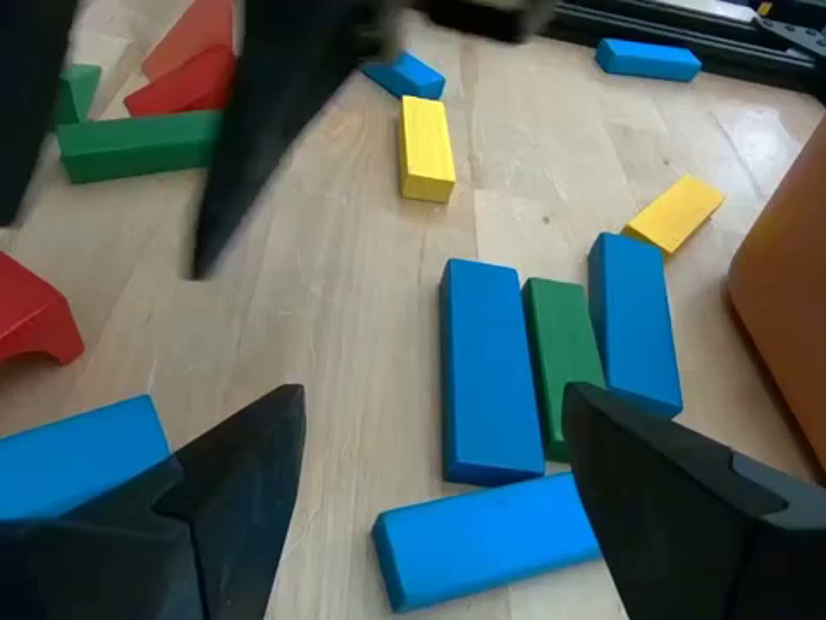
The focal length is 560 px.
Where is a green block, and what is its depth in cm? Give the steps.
Location: (143, 145)
Edges: (138, 118), (144, 173)
Apparent span = sqrt((144 - 138)**2 + (173 - 118)**2) = 55 px
True span ~ 2.5 cm
Distance from the camera = focal length * true span / apparent span = 560 * 2.5 / 55 = 25.5 cm
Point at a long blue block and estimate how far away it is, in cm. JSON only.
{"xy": [628, 302], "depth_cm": 23.1}
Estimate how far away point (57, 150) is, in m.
0.25
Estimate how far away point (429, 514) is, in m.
0.16
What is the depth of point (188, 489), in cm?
6.6
